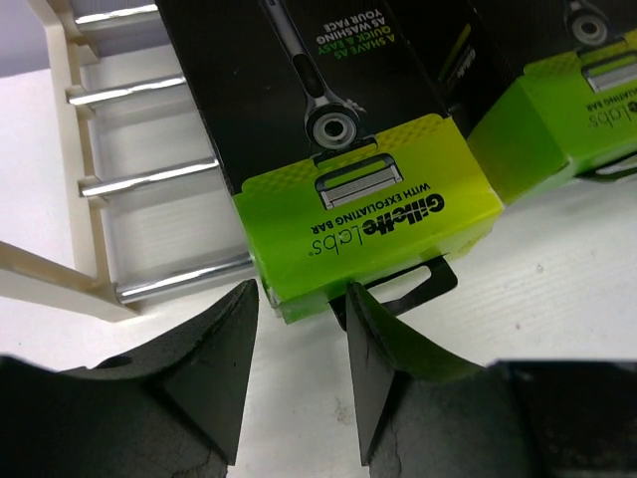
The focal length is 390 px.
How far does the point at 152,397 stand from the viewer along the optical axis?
2.13 inches

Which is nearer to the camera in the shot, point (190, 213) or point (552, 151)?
point (552, 151)

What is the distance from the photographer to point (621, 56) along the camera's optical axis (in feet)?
0.578

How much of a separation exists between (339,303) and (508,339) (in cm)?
12.2

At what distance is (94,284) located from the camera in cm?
17.6

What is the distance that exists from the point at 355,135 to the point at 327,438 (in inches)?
5.97

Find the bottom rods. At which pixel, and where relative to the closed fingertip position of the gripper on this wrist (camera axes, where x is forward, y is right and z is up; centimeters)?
[149, 177], offset (5.8, -8.4, 5.2)

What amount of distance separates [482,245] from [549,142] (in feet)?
0.276

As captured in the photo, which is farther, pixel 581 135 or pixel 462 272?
pixel 462 272

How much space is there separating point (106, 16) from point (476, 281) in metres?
0.276

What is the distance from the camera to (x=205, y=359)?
0.080 metres

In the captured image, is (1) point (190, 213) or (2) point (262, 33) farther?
(1) point (190, 213)

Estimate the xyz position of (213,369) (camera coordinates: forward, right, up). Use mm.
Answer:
(85, -22, -27)

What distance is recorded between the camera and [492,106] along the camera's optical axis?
0.187 meters

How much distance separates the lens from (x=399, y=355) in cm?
8.0

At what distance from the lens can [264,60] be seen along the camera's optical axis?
0.158 metres

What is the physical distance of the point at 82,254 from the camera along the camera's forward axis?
19.0 cm

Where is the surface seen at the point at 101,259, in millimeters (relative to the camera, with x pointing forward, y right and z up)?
(194, -108, -8)
